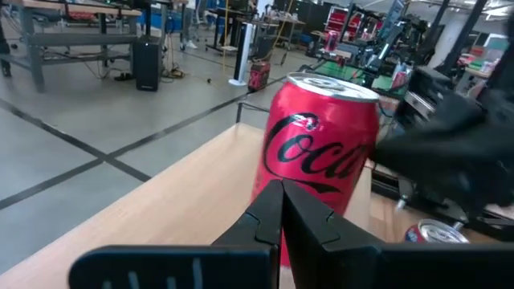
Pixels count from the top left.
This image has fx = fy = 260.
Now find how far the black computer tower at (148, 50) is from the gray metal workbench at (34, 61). 1.103m
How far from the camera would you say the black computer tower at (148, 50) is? 3.117m
